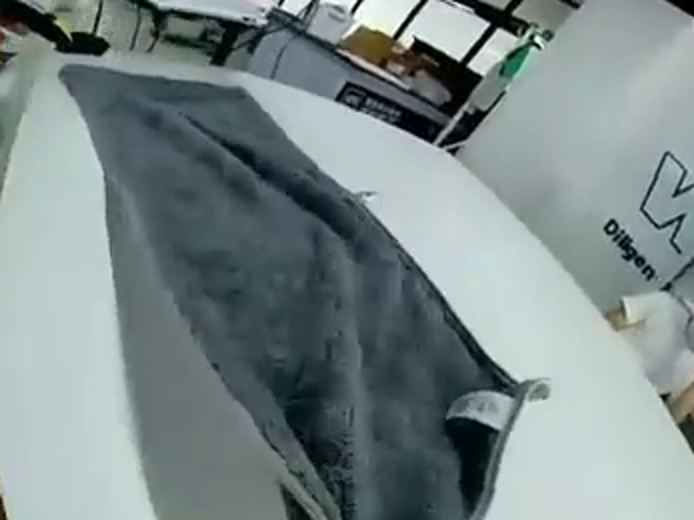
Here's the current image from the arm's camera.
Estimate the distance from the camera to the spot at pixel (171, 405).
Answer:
Maybe 200 mm.
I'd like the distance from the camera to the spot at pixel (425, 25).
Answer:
The spot at pixel (425, 25) sits about 4101 mm away.
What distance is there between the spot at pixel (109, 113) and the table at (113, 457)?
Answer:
Roughly 418 mm.
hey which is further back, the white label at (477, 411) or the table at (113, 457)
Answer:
Looks like the white label.
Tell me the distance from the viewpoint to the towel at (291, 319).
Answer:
Roughly 292 mm from the viewpoint.
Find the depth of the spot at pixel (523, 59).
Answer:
That's 2445 mm.
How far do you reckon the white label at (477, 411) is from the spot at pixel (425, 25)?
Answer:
It's about 4764 mm.
